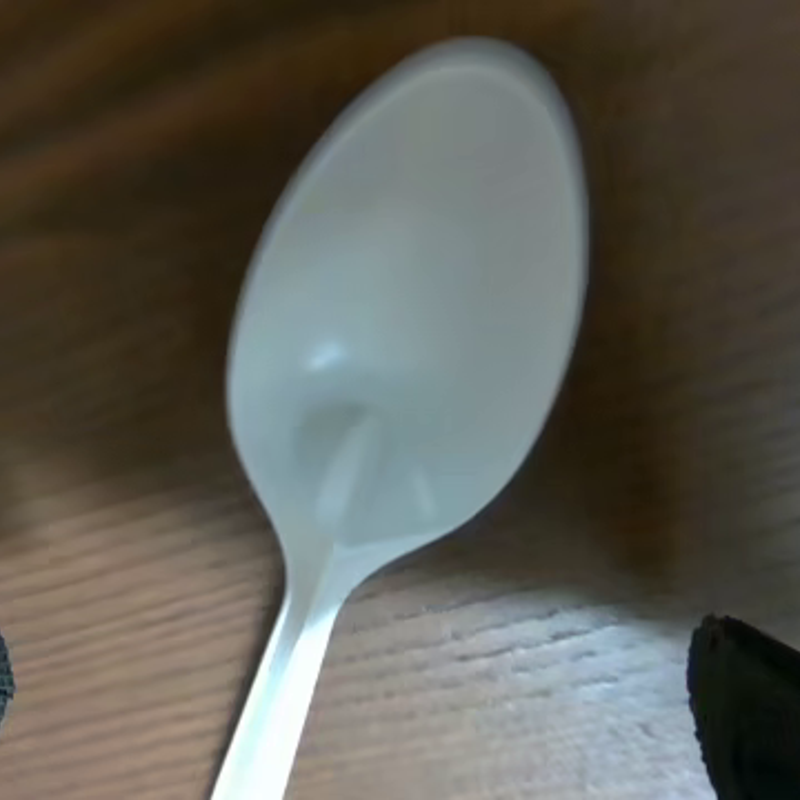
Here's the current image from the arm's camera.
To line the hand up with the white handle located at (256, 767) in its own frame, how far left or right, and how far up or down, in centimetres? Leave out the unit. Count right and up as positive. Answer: -1, -4
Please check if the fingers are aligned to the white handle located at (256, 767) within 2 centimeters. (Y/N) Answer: N
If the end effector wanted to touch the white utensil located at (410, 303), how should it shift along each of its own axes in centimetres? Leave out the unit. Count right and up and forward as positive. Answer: 1, 4, 1
